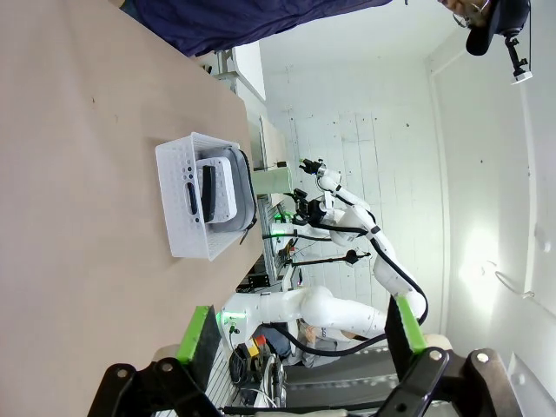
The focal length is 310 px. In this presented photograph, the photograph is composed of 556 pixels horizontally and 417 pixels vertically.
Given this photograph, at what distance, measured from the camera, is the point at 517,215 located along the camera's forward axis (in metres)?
2.13

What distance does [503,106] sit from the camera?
6.784ft

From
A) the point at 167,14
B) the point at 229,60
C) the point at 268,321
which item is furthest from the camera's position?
the point at 229,60

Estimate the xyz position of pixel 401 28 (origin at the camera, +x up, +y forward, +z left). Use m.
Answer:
(2.046, 2.667, -1.223)

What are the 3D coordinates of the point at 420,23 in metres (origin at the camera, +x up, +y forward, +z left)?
(2.027, 2.509, -1.369)

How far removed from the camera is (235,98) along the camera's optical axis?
3.478 ft

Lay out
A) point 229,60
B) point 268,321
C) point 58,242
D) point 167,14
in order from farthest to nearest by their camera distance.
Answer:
1. point 229,60
2. point 268,321
3. point 167,14
4. point 58,242

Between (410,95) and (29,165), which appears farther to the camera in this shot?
(410,95)

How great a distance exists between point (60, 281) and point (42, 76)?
22.5 centimetres

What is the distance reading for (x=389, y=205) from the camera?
3935 mm

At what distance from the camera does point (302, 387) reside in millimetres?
3897

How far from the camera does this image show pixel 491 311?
263.0 cm

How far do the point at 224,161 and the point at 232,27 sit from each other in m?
0.27

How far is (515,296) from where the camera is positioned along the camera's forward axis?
218.9 centimetres

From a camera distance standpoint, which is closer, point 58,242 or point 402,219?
point 58,242

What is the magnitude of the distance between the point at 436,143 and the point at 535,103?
2005 millimetres

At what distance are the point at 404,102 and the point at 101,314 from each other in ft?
13.59

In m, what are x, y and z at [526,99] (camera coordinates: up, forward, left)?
(0.948, 1.733, -1.834)

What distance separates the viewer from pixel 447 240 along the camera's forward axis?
3.71 meters

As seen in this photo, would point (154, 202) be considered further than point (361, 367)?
No

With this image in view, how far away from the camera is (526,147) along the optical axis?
1866mm

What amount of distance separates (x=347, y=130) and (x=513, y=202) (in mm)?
2329

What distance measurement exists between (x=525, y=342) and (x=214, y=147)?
283.4cm
